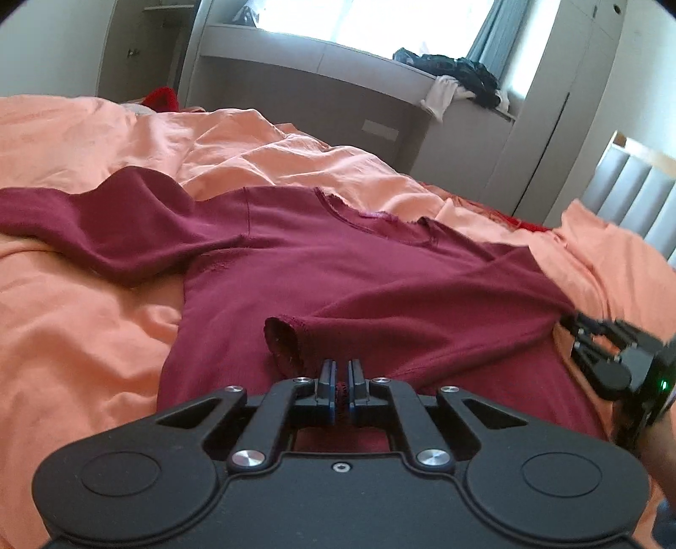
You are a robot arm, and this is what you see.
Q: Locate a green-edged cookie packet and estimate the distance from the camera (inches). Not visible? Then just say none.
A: none
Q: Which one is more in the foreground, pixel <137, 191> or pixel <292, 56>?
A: Pixel <137, 191>.
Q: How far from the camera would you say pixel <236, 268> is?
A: 10.4 in.
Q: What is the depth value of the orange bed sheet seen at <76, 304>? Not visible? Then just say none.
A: 5.7 in.
